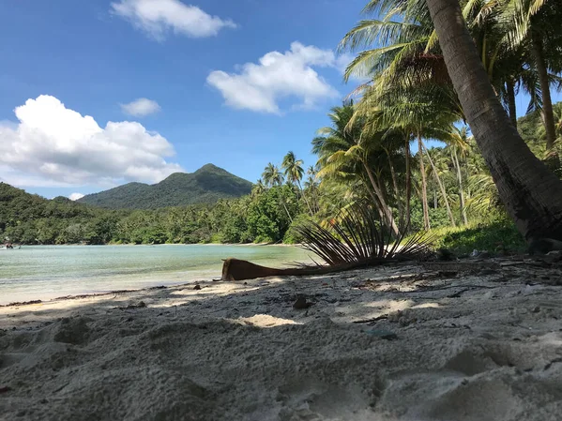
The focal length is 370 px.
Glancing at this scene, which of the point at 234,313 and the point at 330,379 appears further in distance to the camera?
the point at 234,313

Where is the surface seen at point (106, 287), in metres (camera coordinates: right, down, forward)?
(-3.91, 1.72, 8.35)

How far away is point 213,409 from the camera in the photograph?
3.62ft

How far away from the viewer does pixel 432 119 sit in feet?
46.7

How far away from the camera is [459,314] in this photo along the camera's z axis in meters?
2.05

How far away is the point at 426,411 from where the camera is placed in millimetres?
1062

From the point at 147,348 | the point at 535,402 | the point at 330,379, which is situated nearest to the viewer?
the point at 535,402

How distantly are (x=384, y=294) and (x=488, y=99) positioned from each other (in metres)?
3.56

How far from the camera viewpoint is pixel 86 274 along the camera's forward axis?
1188 cm

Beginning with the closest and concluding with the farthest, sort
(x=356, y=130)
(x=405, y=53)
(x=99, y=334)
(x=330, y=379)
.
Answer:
(x=330, y=379) < (x=99, y=334) < (x=405, y=53) < (x=356, y=130)

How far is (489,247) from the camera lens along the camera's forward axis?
25.7 feet

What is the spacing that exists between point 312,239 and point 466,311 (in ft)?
10.4

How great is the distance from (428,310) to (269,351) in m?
1.06

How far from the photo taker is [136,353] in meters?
1.55

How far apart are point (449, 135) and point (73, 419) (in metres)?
20.0

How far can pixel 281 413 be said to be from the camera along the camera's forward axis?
1.09 m

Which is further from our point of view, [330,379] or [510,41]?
[510,41]

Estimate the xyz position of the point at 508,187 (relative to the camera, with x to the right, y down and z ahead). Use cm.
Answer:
(291, -29, 477)

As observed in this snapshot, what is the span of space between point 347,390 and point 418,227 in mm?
38197

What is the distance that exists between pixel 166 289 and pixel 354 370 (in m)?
4.70

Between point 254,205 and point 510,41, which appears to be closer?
point 510,41

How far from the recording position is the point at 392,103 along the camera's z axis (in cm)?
1462

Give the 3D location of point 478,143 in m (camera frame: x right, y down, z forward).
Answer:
(2.77, -0.93, 5.22)
